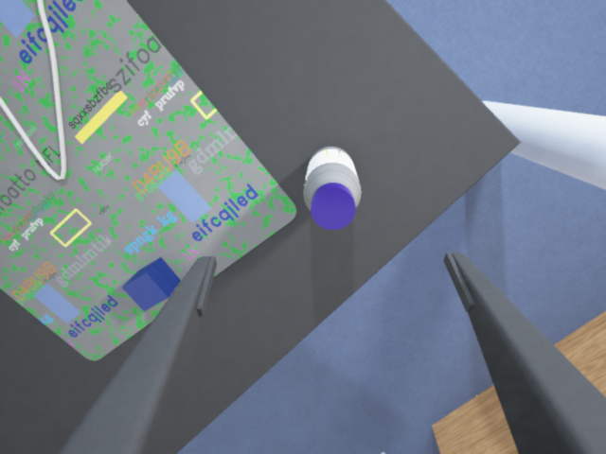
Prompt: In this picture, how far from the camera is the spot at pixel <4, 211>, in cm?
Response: 37.7 centimeters

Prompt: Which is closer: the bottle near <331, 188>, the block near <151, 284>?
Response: The bottle

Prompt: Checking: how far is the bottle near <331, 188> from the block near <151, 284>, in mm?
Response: 233 millimeters

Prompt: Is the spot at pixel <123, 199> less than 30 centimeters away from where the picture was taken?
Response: No

